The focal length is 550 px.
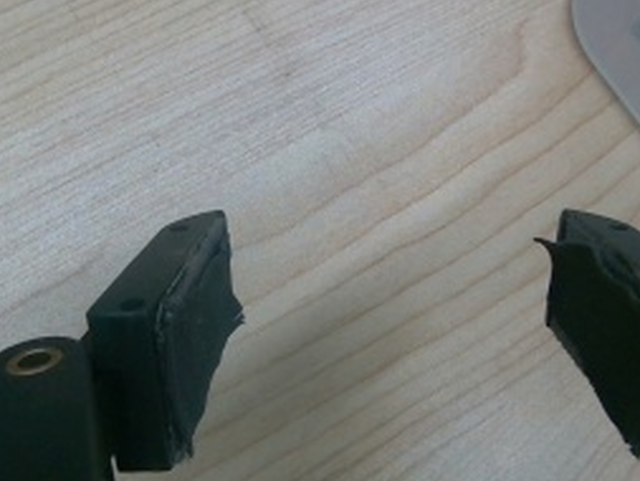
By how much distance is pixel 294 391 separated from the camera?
0.426 ft

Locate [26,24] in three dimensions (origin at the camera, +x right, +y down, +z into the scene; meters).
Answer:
(-0.076, -0.056, 0.148)

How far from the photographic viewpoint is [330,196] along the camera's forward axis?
0.14 m

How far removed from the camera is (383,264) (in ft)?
0.46

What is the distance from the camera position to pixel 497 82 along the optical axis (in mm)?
156

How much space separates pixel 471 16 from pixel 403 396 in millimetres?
111

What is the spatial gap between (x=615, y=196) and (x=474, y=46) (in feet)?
0.19

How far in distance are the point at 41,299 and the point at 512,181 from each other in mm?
122

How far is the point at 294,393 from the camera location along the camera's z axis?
12.9cm

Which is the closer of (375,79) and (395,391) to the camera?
(395,391)

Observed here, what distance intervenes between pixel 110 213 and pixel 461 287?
0.294 ft

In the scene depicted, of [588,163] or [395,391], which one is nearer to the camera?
[395,391]

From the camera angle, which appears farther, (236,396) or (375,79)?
(375,79)

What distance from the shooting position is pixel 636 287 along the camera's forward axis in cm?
7.8

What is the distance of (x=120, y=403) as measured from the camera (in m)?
0.07

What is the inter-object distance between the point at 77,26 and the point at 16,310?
75mm

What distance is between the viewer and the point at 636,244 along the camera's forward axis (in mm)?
87

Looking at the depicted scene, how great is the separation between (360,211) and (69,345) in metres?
0.08

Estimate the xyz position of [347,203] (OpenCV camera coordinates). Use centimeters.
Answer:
(0.7, -0.9, 14.3)

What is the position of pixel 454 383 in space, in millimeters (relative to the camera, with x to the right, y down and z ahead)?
(33, 35, 133)

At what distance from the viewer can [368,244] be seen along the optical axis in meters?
0.14
